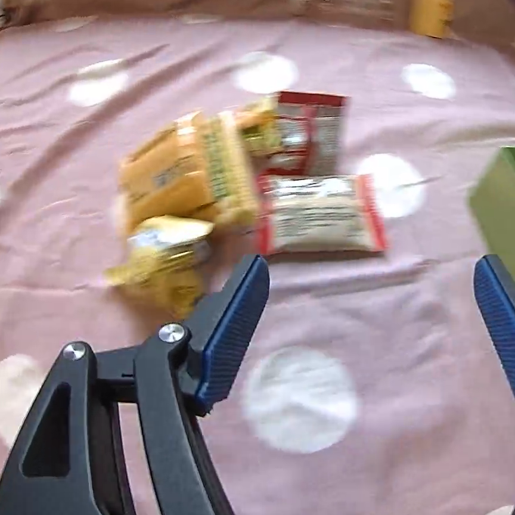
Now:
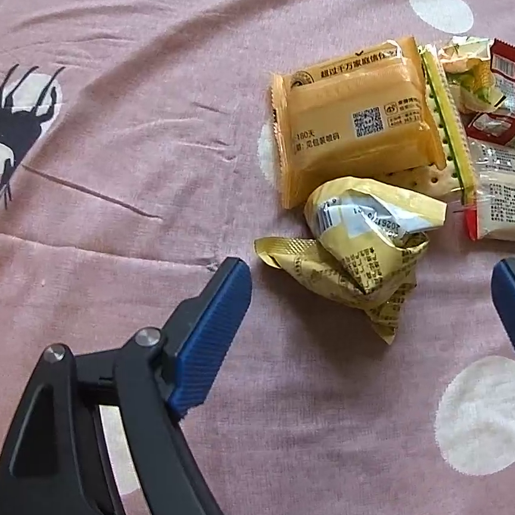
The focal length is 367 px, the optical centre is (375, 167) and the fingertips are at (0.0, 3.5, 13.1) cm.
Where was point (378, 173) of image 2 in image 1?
[180, 213]
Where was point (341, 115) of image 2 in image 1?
[149, 178]
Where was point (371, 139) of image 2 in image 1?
[164, 190]
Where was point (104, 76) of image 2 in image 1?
[20, 177]
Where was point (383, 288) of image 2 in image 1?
[157, 291]
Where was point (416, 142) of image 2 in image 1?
[192, 187]
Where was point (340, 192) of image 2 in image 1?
[141, 230]
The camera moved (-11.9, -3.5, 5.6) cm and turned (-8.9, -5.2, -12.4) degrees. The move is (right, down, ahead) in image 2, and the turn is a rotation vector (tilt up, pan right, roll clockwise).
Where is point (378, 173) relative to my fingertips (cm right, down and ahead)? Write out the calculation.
In image 1: (180, 213)
Lens distortion: too large to triangulate
Estimated depth ~ 18.3 cm
Right of the camera = (x - centre x) * depth / focal length = (378 - 375) * 18.3 / 367 = 0.1 cm
Down from the camera = (y - centre y) * depth / focal length = (173 - 167) * 18.3 / 367 = 0.3 cm
From the fingertips = (right, down, depth) - fingertips = (0.1, 0.3, 18.3) - (0.0, 3.5, 13.1) = (0.1, -3.2, 5.2) cm
Between the fingers? no
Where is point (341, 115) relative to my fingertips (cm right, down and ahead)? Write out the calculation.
In image 1: (149, 178)
Lens distortion: too large to triangulate
Estimated depth ~ 18.1 cm
Right of the camera = (x - centre x) * depth / focal length = (341 - 375) * 18.1 / 367 = -1.7 cm
Down from the camera = (y - centre y) * depth / focal length = (115 - 167) * 18.1 / 367 = -2.6 cm
From the fingertips = (right, down, depth) - fingertips = (-1.7, -2.6, 18.1) - (0.0, 3.5, 13.1) = (-1.7, -6.1, 5.0) cm
Between the fingers? no
